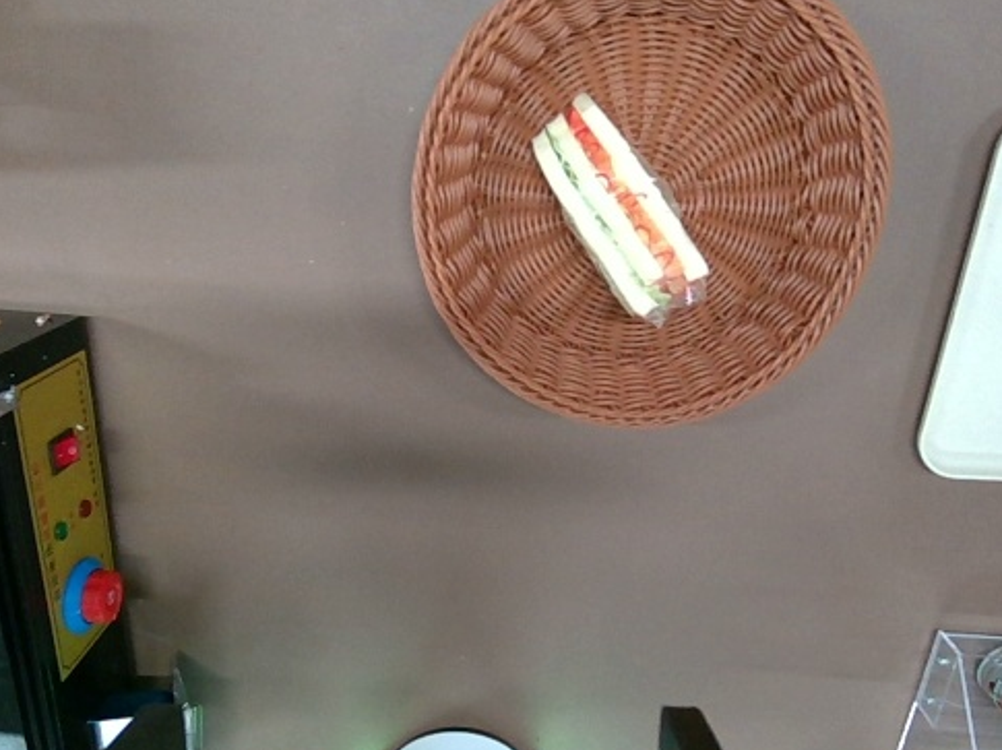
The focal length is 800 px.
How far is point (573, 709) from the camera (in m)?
0.726
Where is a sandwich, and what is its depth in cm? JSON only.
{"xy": [618, 207], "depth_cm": 46.6}
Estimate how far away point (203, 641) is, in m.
0.713
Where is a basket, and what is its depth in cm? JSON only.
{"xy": [505, 327], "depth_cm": 56.0}
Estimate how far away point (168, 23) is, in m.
0.519
